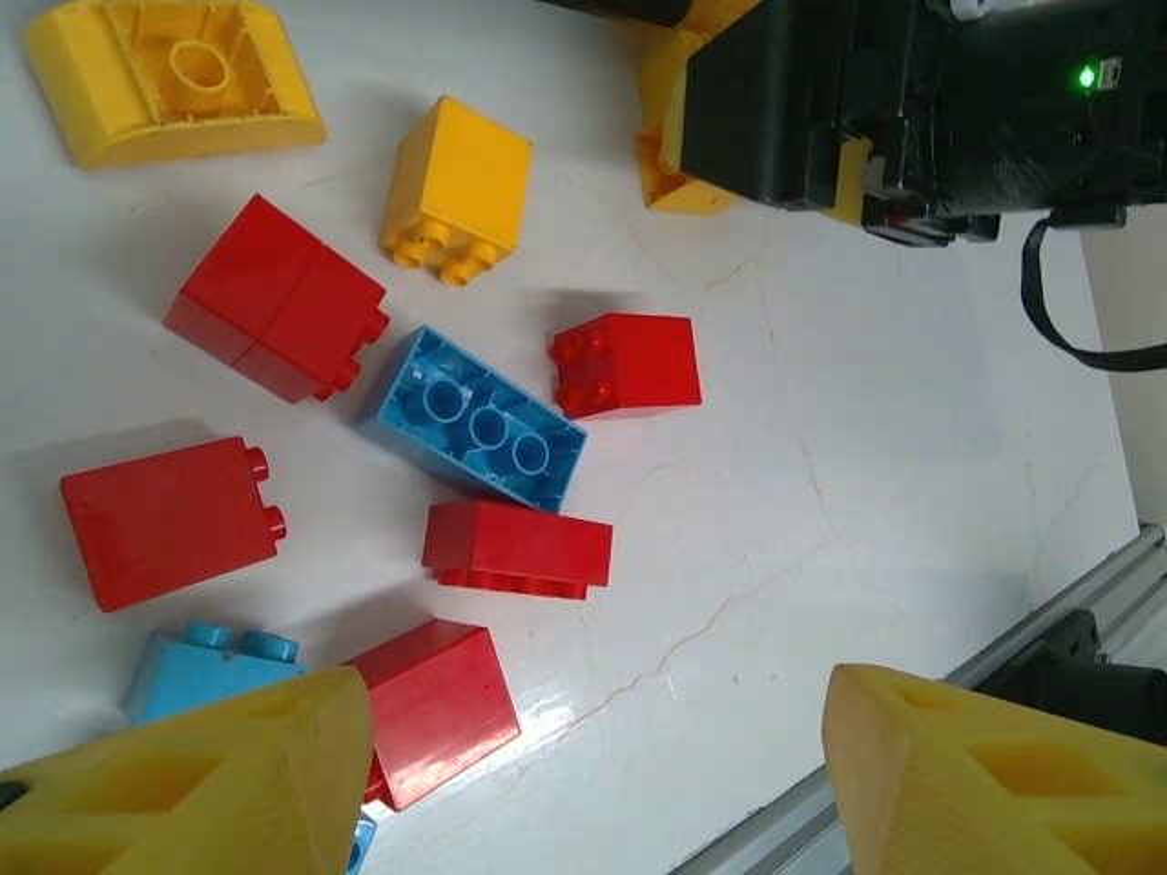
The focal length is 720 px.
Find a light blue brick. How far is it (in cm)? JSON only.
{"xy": [440, 409], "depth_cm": 21.0}
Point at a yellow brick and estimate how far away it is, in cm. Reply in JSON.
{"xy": [464, 168], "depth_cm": 20.7}
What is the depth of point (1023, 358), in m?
0.498
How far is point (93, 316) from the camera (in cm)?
17.4
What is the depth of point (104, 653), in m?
0.167
